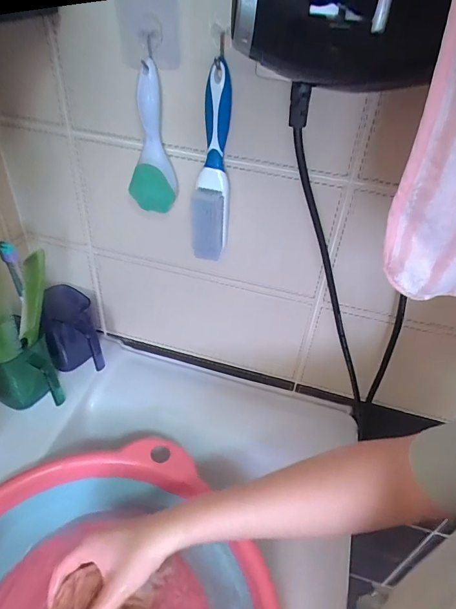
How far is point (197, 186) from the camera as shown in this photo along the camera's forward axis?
16.49 inches

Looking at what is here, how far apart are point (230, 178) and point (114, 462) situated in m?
0.34

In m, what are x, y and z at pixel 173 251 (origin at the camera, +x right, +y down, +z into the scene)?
(-0.068, -0.065, 0.508)

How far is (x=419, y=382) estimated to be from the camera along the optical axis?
0.52 metres

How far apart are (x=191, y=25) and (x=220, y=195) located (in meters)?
0.14

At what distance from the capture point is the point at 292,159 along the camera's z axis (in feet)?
1.26

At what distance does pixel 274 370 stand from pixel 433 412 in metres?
0.22

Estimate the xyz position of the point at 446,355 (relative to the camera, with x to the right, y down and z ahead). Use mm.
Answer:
(256, 59, 481)

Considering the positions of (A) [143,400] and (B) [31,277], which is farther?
(A) [143,400]

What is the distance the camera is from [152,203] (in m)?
0.44

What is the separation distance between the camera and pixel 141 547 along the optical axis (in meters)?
0.37

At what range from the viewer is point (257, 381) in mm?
612

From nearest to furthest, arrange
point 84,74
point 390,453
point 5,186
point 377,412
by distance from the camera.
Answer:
point 390,453 < point 84,74 < point 5,186 < point 377,412

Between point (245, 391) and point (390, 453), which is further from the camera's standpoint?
point (245, 391)

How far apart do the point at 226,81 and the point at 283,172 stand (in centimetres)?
9.6

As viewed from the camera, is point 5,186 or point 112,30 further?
point 5,186

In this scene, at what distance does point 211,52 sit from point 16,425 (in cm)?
49.8

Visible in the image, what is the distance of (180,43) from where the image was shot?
35.9cm

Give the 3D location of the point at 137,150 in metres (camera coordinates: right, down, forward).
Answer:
(-0.096, -0.162, 0.433)

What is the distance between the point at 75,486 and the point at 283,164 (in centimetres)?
42.5

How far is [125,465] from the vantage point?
47.0 cm

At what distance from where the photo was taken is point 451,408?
536 mm

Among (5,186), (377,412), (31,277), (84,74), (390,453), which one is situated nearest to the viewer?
(390,453)
